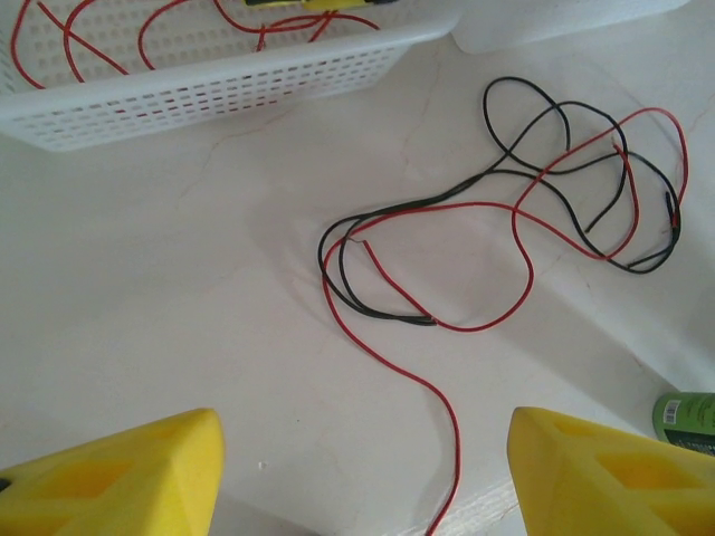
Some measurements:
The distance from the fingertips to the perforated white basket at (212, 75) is 9.1 in.
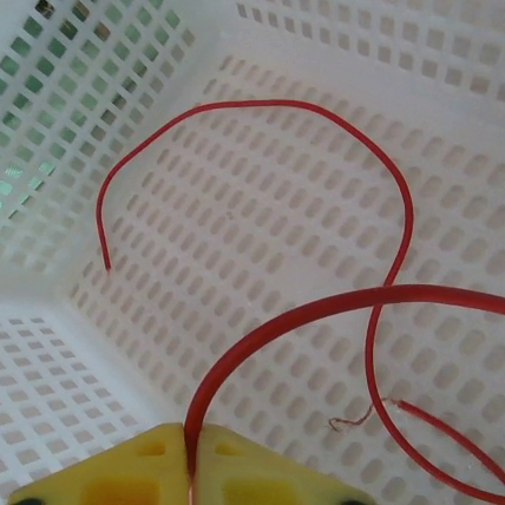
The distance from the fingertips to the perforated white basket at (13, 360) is 6.0 in.
